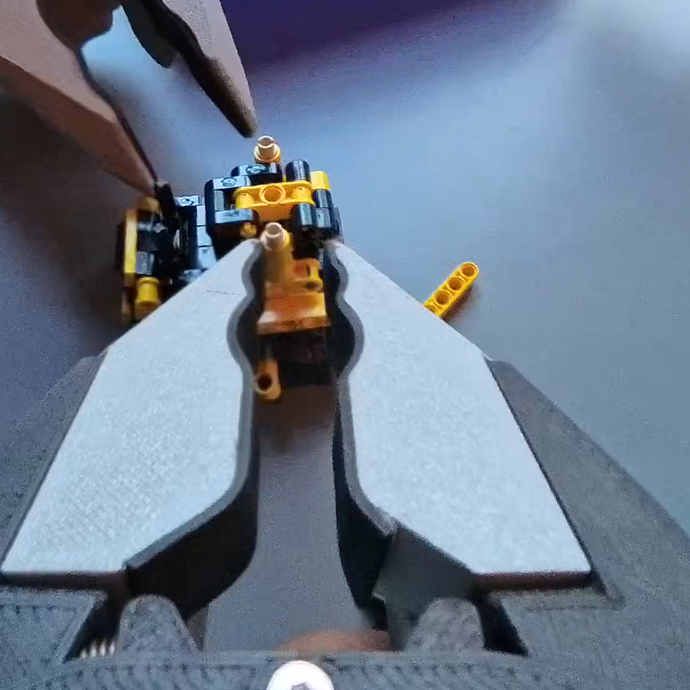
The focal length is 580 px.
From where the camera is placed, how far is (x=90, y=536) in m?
0.067

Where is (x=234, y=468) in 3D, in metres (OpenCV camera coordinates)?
(-0.015, 0.016, 0.076)

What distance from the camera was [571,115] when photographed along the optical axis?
0.869 ft

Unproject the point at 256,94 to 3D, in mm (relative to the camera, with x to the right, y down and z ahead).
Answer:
(-43, -119, 262)

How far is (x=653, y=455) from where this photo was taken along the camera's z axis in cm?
20.3

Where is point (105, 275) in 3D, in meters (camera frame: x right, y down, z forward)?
(-0.096, -0.028, 0.219)

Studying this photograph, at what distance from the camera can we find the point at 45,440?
0.078m

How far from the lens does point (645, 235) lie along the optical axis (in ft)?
0.785

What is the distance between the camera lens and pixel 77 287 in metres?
0.216

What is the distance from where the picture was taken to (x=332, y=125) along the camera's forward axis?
256 millimetres

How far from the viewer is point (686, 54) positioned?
0.934 feet

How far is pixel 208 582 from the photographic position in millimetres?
73
